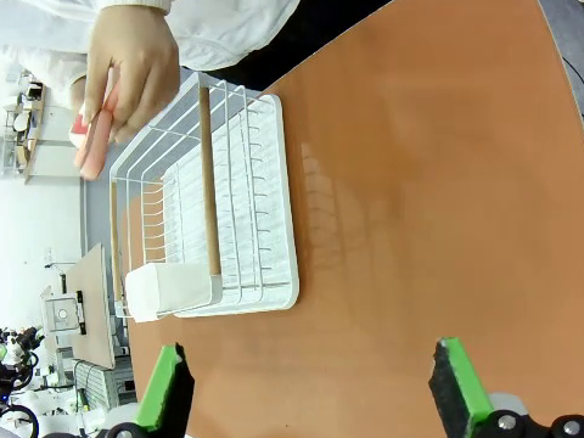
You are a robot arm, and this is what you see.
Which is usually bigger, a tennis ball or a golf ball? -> A tennis ball
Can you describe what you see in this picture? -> A person in white sleeves holds a pinkish object over a white wire dish rack with wooden bars on an orange-brown table, with my green and black gripper fingers at the bottom edge.
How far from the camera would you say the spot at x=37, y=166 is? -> About 427.7 cm.
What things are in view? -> Dish rack, table, hand, pinkish object, gripper fingers
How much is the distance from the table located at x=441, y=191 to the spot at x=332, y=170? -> About 16.5 cm.
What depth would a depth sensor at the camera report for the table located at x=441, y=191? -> About 42.7 cm.
